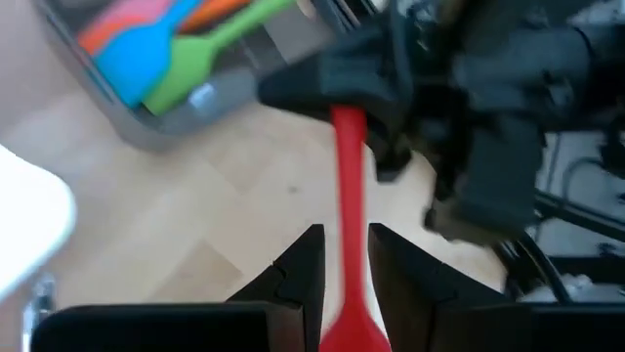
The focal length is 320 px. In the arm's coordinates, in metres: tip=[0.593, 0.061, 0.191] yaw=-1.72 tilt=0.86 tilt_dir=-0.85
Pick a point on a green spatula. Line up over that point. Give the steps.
Green spatula: at (196, 50)
Going straight down, the gripper lands at: (190, 253)
Gap right in the picture ≈ -0.024 m
Gap up in the picture ≈ 0.150 m
Picture right, in the arm's axes = (cos(yaw), sin(yaw)) = (cos(-1.72), sin(-1.72)) = (-0.149, -0.989)
Picture up, in the arm's axes = (-sin(yaw), cos(yaw)) = (0.989, -0.149)
Move = gap right × picture right + gap up × picture up = -0.024 × (-0.149, -0.989) + 0.150 × (0.989, -0.149) = (0.152, 0.001) m
Goal = tip + move = (0.593, 0.061) + (0.152, 0.001) = (0.745, 0.062) m
Distance to move = √(0.152² + 0.001²) = 0.152 m
Lined up to begin with (within 0.02 m)? 0.152 ≥ 0.02, so no
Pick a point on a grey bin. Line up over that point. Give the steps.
Grey bin: at (289, 37)
Going straight down, the gripper lands at: (190, 253)
Gap right in the picture ≈ 0.063 m
Gap up in the picture ≈ 0.208 m
Picture right, in the arm's axes = (cos(yaw), sin(yaw)) = (cos(-1.72), sin(-1.72)) = (-0.149, -0.989)
Picture up, in the arm's axes = (-sin(yaw), cos(yaw)) = (0.989, -0.149)
Move = gap right × picture right + gap up × picture up = 0.063 × (-0.149, -0.989) + 0.208 × (0.989, -0.149) = (0.196, -0.093) m
Goal = tip + move = (0.593, 0.061) + (0.196, -0.093) = (0.789, -0.032) m
Distance to move = √(0.196² + (-0.093)²) = 0.217 m
Lined up to begin with (within 0.02 m)? 0.217 ≥ 0.02, so no
